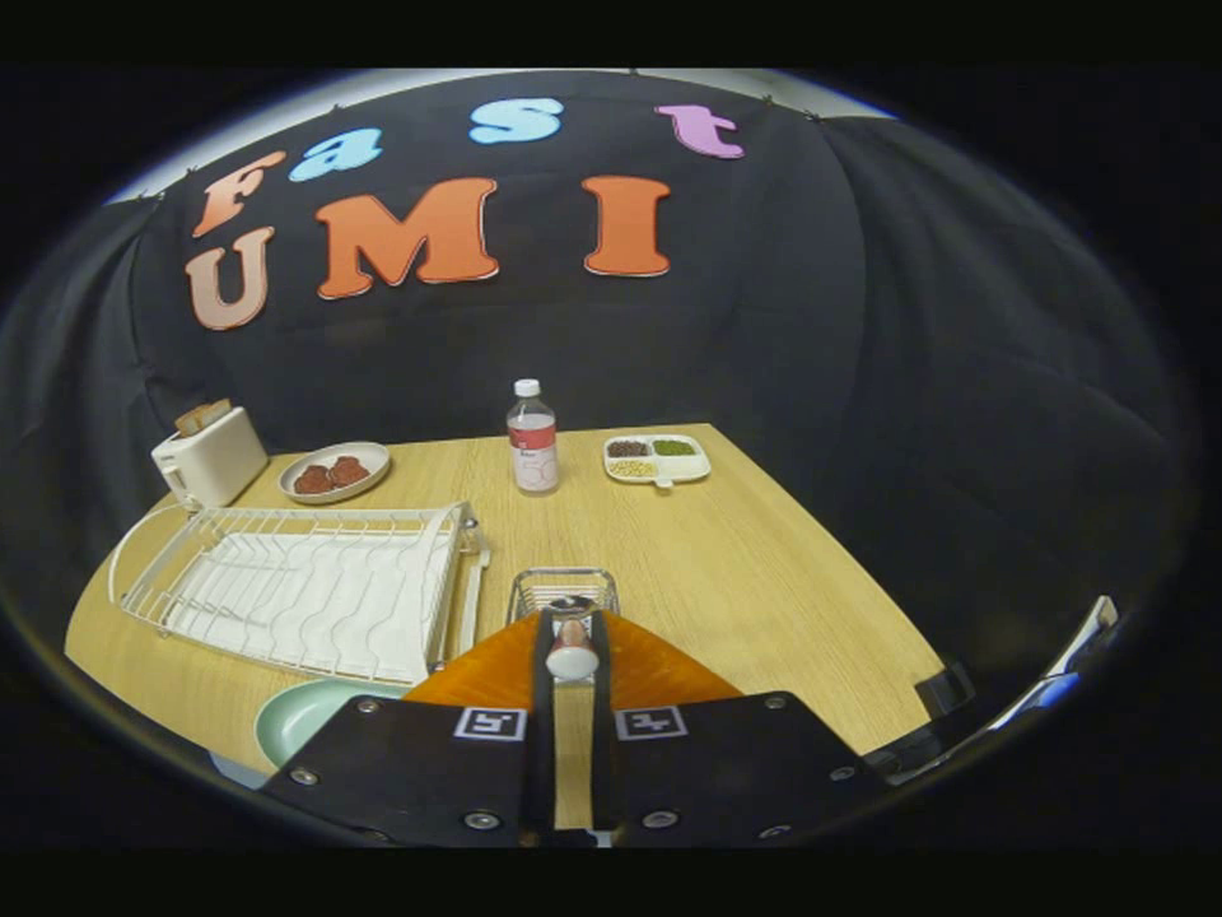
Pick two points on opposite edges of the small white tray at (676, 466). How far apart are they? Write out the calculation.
Physical size ≈ 16.0 cm
Edges: (603, 461), (709, 461)
Size in the image = 709 − 603 = 106 px
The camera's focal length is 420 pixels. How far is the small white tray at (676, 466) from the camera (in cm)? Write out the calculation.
Distance from the camera = focal length × physical size / size in the image = 420 × 16.0 / 106 = 63.4 cm
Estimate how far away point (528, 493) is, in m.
0.56
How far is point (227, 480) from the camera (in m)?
0.54
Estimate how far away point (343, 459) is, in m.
0.66
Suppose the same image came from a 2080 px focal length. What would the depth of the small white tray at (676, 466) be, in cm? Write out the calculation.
Distance from the camera = focal length × physical size / size in the image = 2080 × 16.0 / 106 = 314.0 cm
